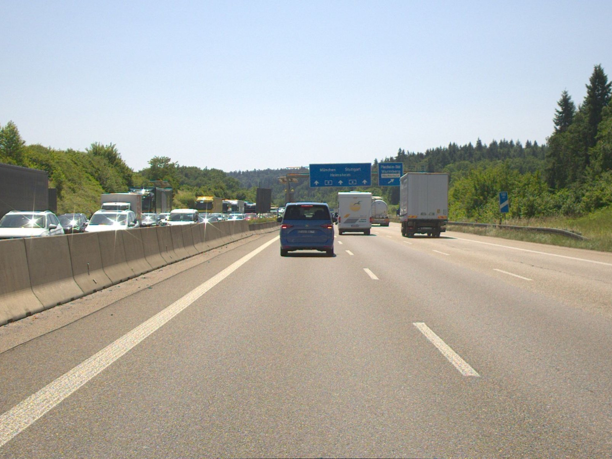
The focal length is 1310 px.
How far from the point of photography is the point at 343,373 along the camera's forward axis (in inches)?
484

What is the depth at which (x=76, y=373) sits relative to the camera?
1231cm

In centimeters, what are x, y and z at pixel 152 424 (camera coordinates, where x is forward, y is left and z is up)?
(932, 109, -137)

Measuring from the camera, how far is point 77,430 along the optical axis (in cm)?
919

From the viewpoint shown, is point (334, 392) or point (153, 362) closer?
point (334, 392)

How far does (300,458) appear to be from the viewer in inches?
315

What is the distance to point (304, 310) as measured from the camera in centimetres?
1995

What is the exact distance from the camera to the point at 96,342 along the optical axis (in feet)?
49.4

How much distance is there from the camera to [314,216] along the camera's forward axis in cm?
4393

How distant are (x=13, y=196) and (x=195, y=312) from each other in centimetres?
4562

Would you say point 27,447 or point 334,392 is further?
point 334,392

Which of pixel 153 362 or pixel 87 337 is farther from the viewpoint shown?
pixel 87 337

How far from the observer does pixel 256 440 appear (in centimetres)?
872

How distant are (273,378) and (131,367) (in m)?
1.64

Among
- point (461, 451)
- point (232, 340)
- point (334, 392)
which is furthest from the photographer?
point (232, 340)

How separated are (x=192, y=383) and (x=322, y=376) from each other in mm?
1306

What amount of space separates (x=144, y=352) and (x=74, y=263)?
931 centimetres

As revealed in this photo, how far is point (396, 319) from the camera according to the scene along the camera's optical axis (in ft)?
61.0

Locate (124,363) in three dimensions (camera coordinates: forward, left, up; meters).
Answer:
(13.13, 1.81, -1.33)

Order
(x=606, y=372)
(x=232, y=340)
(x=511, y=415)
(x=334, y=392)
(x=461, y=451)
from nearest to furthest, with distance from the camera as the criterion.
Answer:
(x=461, y=451), (x=511, y=415), (x=334, y=392), (x=606, y=372), (x=232, y=340)

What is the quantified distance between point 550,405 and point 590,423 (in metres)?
0.73

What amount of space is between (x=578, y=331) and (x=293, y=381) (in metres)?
6.26

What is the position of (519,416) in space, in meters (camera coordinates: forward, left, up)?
(9.82, -1.60, -1.39)
